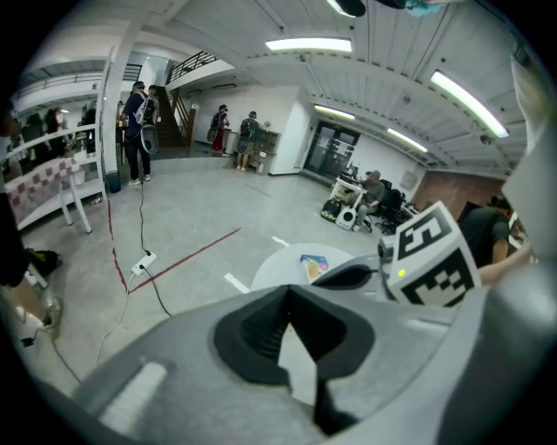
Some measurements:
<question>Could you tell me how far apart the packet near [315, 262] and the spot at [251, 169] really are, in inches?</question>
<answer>Roughly 158.5 inches in a straight line.</answer>
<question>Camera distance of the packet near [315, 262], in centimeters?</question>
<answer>The packet near [315, 262] sits about 42.0 centimeters away.</answer>
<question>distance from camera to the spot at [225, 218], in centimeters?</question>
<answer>I'd say 156.2 centimeters.</answer>
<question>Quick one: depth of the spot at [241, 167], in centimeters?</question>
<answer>The camera is 350.6 centimeters from the spot at [241, 167].</answer>
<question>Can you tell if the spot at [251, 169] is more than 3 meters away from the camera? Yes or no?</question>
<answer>yes</answer>
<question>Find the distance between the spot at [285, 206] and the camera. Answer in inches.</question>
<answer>Roughly 95.6 inches.</answer>
